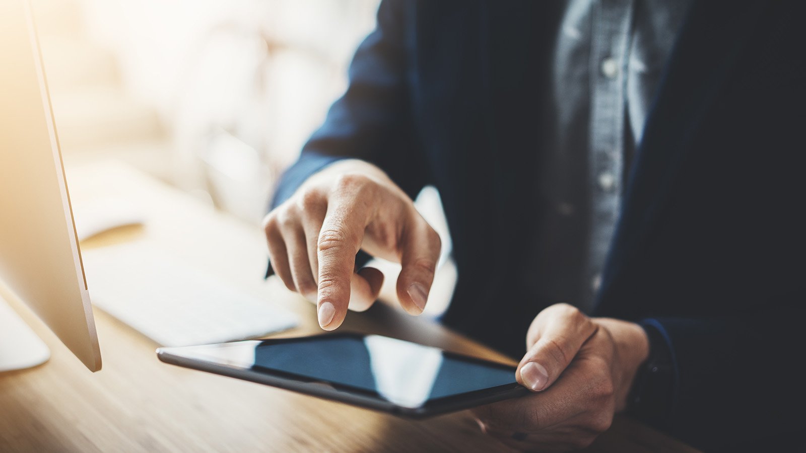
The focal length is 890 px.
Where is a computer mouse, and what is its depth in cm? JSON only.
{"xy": [106, 216], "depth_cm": 84.2}
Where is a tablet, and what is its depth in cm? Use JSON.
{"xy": [360, 372], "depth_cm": 52.4}
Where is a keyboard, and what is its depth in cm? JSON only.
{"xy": [176, 297], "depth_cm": 68.6}
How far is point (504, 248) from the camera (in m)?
0.815
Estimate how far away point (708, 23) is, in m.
0.639
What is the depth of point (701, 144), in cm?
65.9
